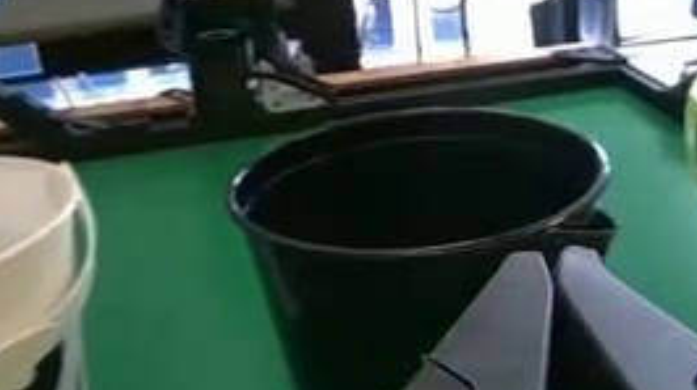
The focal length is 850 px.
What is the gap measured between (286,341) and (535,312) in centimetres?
25.0

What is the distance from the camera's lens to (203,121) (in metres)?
0.754

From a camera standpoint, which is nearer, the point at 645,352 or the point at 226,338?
the point at 645,352

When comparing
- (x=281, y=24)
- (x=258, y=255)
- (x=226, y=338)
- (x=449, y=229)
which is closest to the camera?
(x=258, y=255)

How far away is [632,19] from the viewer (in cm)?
350.4

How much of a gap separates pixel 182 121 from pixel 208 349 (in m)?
0.363

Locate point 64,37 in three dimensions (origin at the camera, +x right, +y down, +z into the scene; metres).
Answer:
(-0.327, -0.185, 1.040)

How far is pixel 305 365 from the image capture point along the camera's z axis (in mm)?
319

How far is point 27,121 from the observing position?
2.425ft

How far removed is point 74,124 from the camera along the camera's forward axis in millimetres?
750

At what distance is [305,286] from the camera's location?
0.950 feet

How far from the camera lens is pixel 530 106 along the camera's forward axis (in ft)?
2.507

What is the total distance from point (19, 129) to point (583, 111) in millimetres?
475

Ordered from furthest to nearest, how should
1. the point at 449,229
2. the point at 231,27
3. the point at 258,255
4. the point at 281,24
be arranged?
the point at 281,24 > the point at 231,27 > the point at 449,229 > the point at 258,255

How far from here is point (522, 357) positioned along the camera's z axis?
0.238 ft

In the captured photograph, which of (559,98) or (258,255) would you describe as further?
(559,98)

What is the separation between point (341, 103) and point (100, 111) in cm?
22.9

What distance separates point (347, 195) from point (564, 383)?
0.313 m

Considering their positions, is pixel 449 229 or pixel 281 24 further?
pixel 281 24

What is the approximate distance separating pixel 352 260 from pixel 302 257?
18 mm

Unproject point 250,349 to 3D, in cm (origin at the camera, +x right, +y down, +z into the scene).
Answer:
(-4.7, 7.7, 44.0)

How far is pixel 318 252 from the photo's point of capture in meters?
0.277

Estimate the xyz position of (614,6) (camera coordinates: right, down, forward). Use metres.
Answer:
(1.115, -0.789, 3.407)
